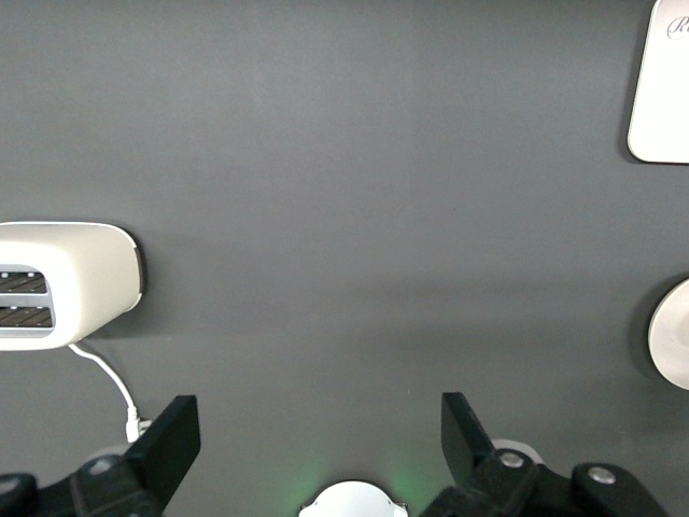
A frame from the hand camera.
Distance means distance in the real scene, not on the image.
Question: How far is the spot at pixel (528,451) to the spot at pixel (532,261)?
Answer: 330 mm

Question: How far off is the spot at pixel (616,311) from the spot at pixel (628,80)?
Answer: 332 mm

Question: Which of the spot at pixel (528,451) and the spot at pixel (651,144) is the camera farther from?
Answer: The spot at pixel (528,451)

Question: Can you tell how far the spot at pixel (628,80) is from the camera?
Answer: 557 mm

Question: What's the distance from my viewpoint to the spot at pixel (616,311)?
Answer: 635 mm

